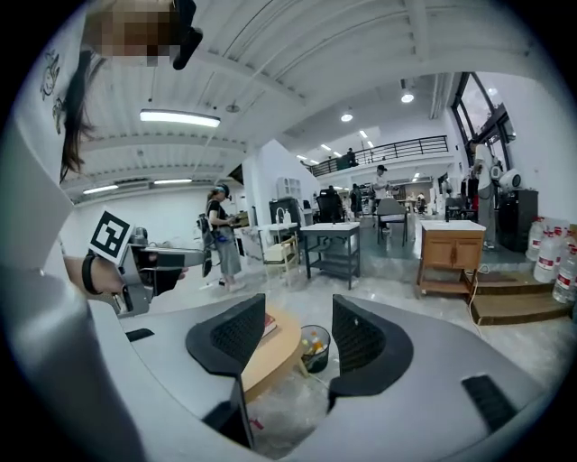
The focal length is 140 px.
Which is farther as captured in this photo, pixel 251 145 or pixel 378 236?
pixel 251 145

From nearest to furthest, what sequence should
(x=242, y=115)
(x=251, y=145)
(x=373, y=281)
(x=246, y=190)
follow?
(x=373, y=281)
(x=242, y=115)
(x=251, y=145)
(x=246, y=190)

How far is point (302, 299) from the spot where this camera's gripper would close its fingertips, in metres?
1.61

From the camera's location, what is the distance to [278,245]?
1.95 meters

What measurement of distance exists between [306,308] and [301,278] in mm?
699

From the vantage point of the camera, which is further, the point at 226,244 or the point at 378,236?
the point at 378,236

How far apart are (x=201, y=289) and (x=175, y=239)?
12.406 feet

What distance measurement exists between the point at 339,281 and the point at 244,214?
3344 mm

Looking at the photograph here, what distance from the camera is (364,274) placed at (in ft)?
5.93

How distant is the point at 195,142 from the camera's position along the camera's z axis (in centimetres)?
215.6

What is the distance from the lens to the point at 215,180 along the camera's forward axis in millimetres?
4876

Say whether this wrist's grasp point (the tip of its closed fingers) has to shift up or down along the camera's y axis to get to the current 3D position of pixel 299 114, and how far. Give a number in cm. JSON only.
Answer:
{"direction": "up", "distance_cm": 205.6}

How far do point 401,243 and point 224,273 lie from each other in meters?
2.89

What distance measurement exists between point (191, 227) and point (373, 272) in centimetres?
597.4

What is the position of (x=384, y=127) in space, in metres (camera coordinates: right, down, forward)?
(4.321, -5.001, 4.962)

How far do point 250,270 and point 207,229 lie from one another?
1286mm

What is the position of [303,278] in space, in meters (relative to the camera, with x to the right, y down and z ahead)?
(0.121, 0.741, 2.034)

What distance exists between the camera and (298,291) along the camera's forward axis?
1.68 m

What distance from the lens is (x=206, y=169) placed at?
12.273ft

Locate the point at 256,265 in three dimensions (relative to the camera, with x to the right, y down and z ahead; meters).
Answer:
(-0.834, 0.755, 2.796)

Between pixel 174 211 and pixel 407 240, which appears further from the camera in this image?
pixel 174 211

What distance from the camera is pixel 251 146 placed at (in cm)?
280.4

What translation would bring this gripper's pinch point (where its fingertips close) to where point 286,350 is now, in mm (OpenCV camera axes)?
(-33, 461, 364)

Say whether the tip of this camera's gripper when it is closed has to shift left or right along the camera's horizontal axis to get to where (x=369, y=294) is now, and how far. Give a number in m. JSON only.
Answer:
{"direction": "right", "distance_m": 0.856}

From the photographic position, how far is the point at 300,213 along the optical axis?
3.25 m

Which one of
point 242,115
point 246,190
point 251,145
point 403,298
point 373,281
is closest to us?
point 403,298

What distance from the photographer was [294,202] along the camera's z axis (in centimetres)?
291.2
